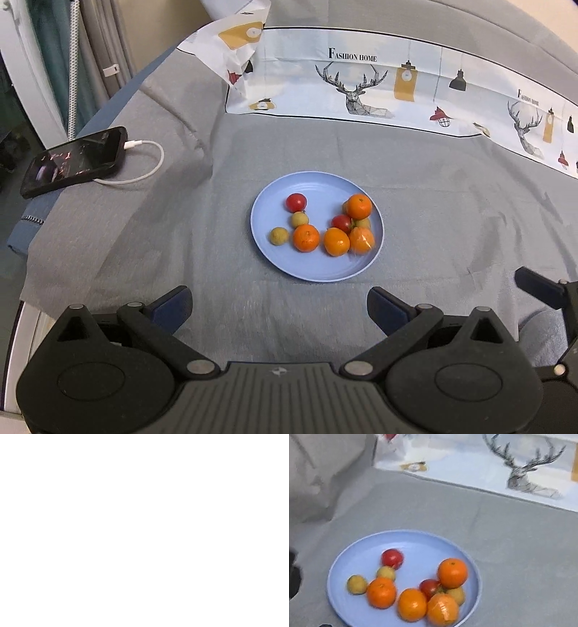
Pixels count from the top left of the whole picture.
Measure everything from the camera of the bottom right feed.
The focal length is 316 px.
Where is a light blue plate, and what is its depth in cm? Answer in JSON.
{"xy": [354, 621], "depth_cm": 35.8}
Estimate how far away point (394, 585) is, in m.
0.38
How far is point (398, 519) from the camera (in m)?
0.54
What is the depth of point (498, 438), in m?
0.69
